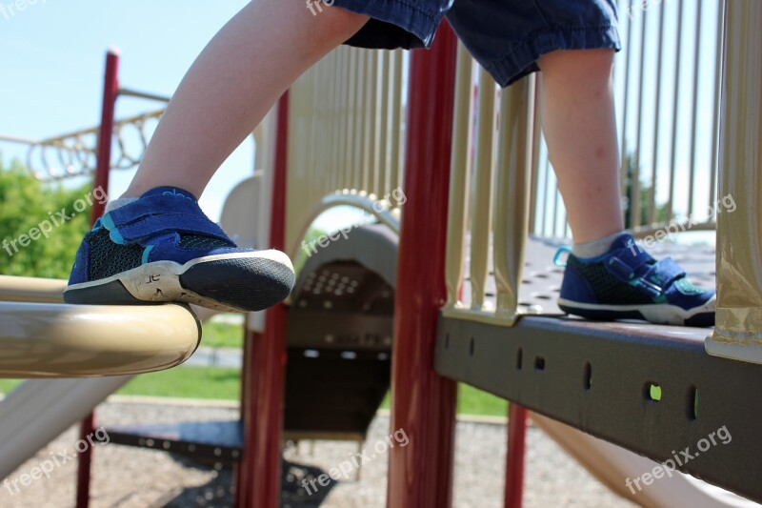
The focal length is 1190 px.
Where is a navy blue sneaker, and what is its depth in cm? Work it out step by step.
Location: (172, 259)
Opposite edges: (79, 248), (292, 274)
Size in pixels = √((292 − 79)² + (274 − 248)²) = 215 px
Physical size ≈ 15.8 cm
Depth = focal length × physical size ÷ size in pixels = 1190 × 15.8 ÷ 215 = 87.5 cm
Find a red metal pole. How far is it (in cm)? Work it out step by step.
Location: (425, 290)
Opposite edges: (417, 507), (444, 27)
Size in pixels = √((444 − 417)² + (507 − 27)²) = 481 px
Physical size ≈ 63.1 cm
Depth = focal length × physical size ÷ size in pixels = 1190 × 63.1 ÷ 481 = 156.1 cm
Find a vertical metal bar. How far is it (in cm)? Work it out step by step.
Location: (458, 177)
Opposite edges: (452, 305), (464, 46)
Size in pixels = √((464 − 452)² + (305 − 46)²) = 259 px
Physical size ≈ 33.1 cm
Depth = focal length × physical size ÷ size in pixels = 1190 × 33.1 ÷ 259 = 152.1 cm
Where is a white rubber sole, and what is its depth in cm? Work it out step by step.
Location: (169, 280)
Opposite edges: (64, 294), (292, 265)
Size in pixels = √((292 − 64)² + (294 − 265)²) = 230 px
Physical size ≈ 16.5 cm
Depth = focal length × physical size ÷ size in pixels = 1190 × 16.5 ÷ 230 = 85.4 cm
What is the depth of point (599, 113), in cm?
121.1
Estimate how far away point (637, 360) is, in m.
1.004
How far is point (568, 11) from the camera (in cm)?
117.2
